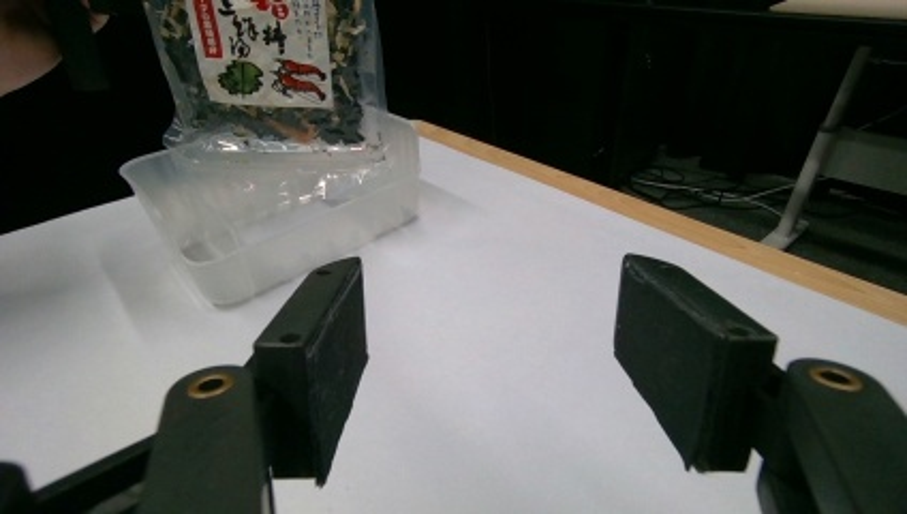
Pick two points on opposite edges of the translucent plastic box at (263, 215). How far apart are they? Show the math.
Real size: about 22.4 cm
Edges: (160, 234), (419, 188)
Size in the image = sqrt((419 - 160)^2 + (234 - 188)^2) = 263 px
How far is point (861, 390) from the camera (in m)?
0.061
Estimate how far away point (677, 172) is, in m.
2.022
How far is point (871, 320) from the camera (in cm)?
32.9
